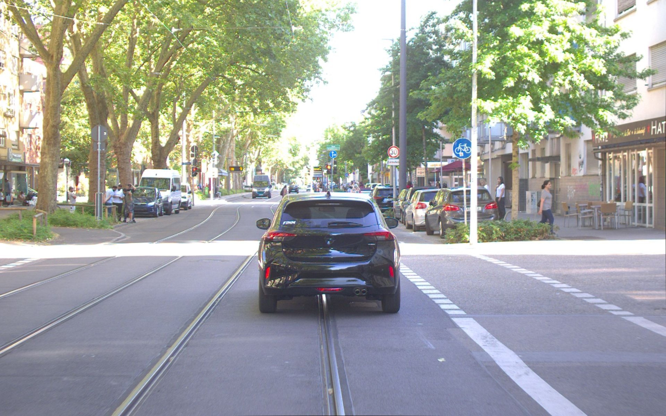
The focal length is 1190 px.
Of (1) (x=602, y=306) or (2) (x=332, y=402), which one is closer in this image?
(2) (x=332, y=402)

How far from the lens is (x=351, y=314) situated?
14148 mm

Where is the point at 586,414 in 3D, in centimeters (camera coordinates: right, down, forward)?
(178, 146, 829)

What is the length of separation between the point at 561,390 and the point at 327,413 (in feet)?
6.95

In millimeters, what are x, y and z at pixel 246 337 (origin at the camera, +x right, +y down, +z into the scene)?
(-842, 1330, 11902)

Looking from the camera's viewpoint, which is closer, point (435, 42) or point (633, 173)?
point (633, 173)

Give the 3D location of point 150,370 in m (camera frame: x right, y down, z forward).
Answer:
(-1.50, 1.38, 9.86)

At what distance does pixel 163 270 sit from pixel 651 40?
880 inches

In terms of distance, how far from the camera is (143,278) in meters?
20.0

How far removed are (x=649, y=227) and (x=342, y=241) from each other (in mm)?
26168

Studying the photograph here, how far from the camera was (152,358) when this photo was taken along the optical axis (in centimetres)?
1050

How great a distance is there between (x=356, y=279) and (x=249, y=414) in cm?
541

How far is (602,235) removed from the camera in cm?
3511

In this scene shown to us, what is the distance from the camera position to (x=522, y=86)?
33045 mm

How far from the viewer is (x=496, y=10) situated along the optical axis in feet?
108

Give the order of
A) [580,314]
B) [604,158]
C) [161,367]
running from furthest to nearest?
[604,158] → [580,314] → [161,367]

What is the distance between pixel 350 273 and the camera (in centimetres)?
1331

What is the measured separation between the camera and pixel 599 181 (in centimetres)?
4551

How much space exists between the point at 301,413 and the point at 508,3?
1062 inches

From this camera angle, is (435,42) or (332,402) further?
(435,42)

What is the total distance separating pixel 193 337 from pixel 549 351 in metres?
3.56

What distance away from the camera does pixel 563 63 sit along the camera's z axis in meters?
33.8

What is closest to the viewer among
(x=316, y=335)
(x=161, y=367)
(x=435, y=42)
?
(x=161, y=367)
